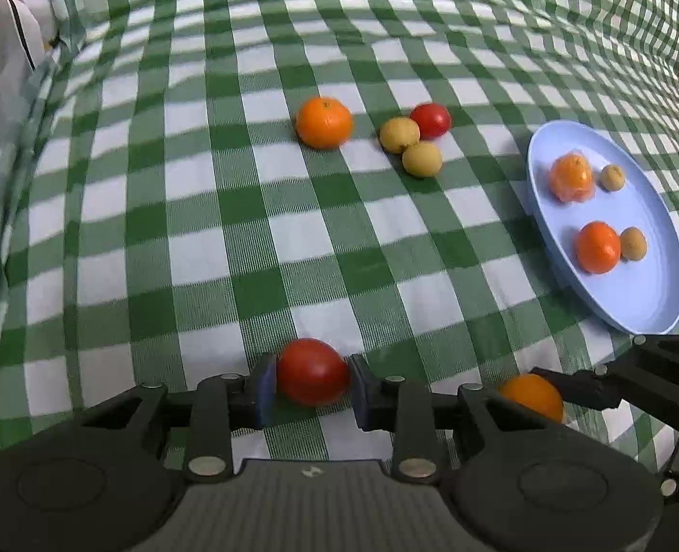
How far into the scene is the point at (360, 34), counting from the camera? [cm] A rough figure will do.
Roughly 30 cm.

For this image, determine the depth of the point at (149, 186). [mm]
Roughly 206 mm.

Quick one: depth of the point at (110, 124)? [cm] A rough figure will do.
Roughly 22 cm.

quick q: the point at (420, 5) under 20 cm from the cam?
No.

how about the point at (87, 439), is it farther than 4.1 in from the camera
No.

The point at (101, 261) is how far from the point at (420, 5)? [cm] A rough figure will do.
Roughly 44 cm.

